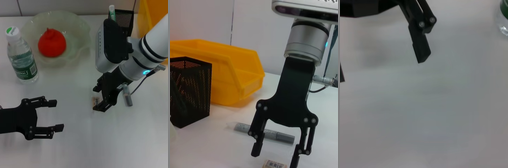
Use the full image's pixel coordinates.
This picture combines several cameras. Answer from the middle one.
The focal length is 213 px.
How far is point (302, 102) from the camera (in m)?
0.26
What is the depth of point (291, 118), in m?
0.26
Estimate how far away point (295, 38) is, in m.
0.25
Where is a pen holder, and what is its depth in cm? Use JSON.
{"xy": [187, 91], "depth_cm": 37.2}
